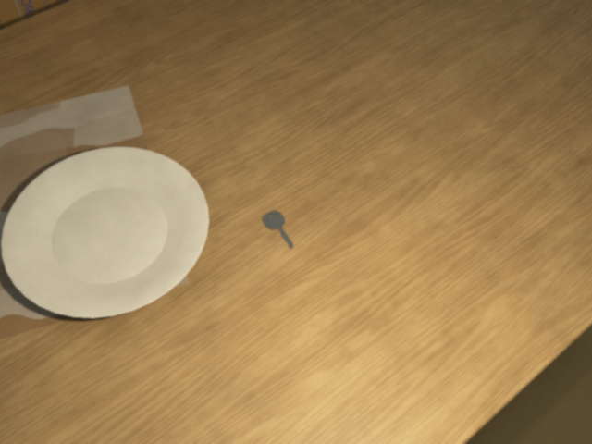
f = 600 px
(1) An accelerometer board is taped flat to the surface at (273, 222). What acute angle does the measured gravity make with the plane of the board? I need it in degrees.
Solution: 90
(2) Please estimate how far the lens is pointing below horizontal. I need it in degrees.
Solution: 56
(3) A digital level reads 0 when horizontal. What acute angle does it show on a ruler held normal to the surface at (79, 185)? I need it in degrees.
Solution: 71
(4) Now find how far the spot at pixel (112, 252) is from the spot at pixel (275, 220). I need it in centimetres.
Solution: 21
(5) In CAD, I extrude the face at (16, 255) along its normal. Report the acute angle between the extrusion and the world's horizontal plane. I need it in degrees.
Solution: 67
